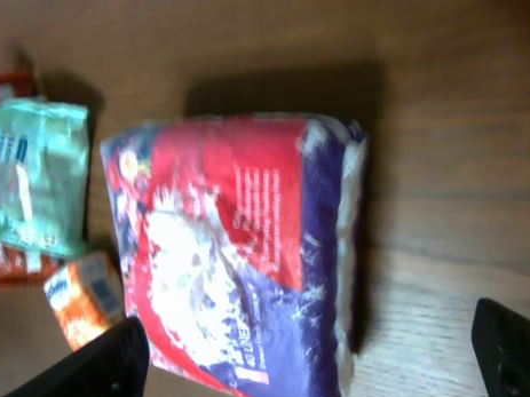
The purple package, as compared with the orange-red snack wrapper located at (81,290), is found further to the right in the image.
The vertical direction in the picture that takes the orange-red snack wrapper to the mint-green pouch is up.
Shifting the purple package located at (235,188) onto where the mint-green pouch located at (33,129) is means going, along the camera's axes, 0.15 meters to the left, 0.04 meters up and 0.09 meters forward.
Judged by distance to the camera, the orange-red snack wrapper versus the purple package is farther.
